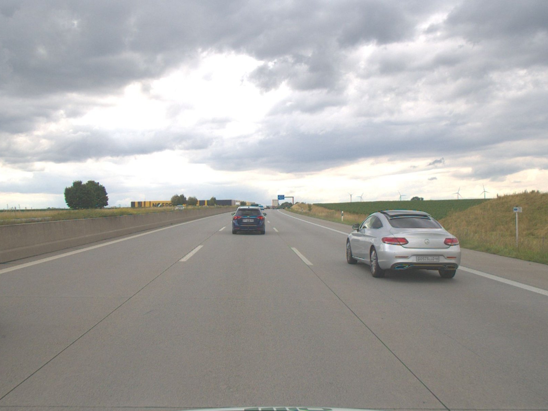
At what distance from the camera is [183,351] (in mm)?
5723

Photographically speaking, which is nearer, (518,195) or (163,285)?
(163,285)

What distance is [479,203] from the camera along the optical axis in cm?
6988

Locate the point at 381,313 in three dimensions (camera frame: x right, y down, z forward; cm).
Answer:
(154, 148, 797)

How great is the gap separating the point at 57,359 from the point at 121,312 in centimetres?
245

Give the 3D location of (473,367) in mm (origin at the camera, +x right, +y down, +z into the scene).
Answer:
(1913, 1486, 5384)

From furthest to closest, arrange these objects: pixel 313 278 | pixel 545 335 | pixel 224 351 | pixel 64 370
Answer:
pixel 313 278, pixel 545 335, pixel 224 351, pixel 64 370

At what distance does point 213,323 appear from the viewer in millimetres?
7127

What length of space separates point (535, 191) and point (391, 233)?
56.4 metres

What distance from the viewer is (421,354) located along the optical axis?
5827mm

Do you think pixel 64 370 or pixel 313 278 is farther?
pixel 313 278

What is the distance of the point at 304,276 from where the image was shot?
12208 millimetres

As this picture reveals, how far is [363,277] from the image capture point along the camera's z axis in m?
12.0

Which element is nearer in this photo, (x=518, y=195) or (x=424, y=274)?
(x=424, y=274)

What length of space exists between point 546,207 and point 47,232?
49540 millimetres

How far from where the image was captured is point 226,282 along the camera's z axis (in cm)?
1102

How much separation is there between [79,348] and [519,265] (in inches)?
490

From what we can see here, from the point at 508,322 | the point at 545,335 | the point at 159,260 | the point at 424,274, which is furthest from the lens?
the point at 159,260

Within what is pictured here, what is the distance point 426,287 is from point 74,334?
21.8ft

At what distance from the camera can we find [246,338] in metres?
6.39

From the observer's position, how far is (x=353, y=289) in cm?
1034

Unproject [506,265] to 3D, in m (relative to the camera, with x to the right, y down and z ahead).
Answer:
(6.18, 1.52, 14.93)

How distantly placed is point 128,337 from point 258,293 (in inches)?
147
